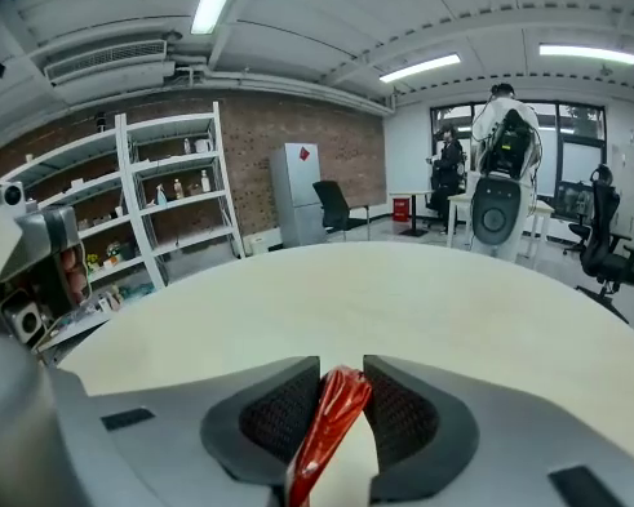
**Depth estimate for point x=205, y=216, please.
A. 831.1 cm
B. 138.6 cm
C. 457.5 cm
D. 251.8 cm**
D.

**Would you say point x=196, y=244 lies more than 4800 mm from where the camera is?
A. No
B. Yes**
A.

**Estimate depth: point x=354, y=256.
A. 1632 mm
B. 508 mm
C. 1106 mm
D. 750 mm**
B.

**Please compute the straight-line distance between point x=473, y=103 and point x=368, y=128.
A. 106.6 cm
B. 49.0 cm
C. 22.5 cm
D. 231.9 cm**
D.

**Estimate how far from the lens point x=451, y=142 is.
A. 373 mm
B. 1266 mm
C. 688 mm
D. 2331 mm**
D.

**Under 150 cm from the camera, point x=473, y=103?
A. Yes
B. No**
B.

